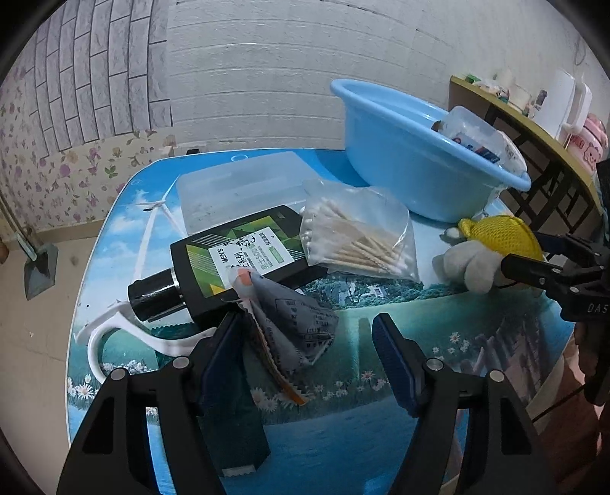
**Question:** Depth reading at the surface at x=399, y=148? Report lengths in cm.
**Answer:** 16.2 centimetres

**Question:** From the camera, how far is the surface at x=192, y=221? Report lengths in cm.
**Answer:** 14.4 centimetres

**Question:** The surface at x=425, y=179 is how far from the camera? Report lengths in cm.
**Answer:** 17.2 centimetres

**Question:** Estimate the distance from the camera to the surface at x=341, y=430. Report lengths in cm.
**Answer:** 9.5 centimetres

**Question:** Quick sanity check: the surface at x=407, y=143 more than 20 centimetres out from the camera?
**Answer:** No

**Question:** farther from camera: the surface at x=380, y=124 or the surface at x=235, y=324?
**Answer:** The surface at x=380, y=124

